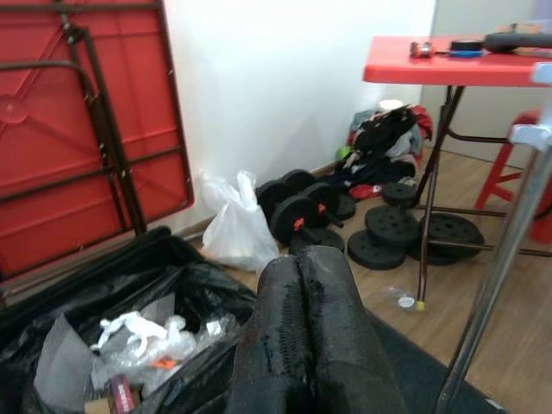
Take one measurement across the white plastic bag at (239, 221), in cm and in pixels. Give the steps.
Actual size ≈ 34.0 cm
Edges: (239, 172), (240, 267)
Apparent size = √((240 - 239)² + (267 - 172)²) = 95 px
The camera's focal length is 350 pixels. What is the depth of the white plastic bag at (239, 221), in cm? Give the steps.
Distance from the camera = focal length · actual size / apparent size = 350 · 34.0 / 95 = 125.3 cm
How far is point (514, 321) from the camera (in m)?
1.030
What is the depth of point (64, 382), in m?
0.637
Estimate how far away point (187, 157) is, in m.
1.189
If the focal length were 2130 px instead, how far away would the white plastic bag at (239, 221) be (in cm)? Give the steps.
Distance from the camera = focal length · actual size / apparent size = 2130 · 34.0 / 95 = 762.3 cm
